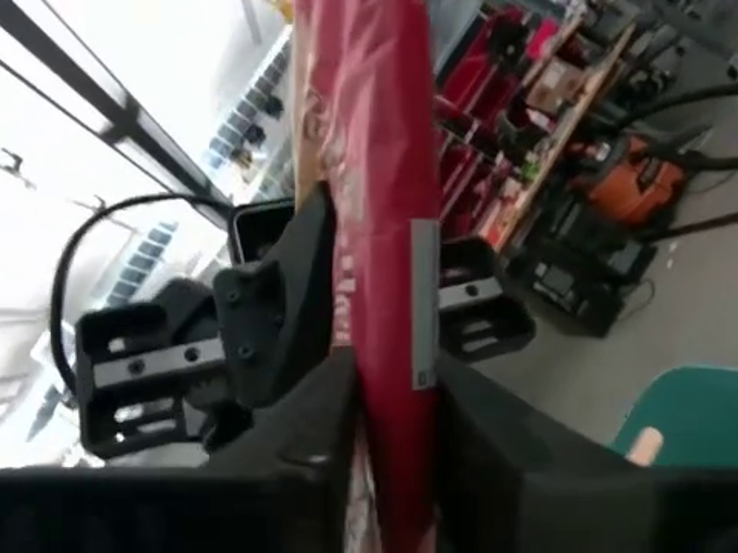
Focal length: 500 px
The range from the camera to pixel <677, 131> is 10 feet.
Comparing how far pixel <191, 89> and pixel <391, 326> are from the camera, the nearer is pixel <391, 326>.
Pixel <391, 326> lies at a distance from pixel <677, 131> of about 12 feet.
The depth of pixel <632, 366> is 7 feet.
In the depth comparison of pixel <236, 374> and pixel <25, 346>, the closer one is pixel <236, 374>.
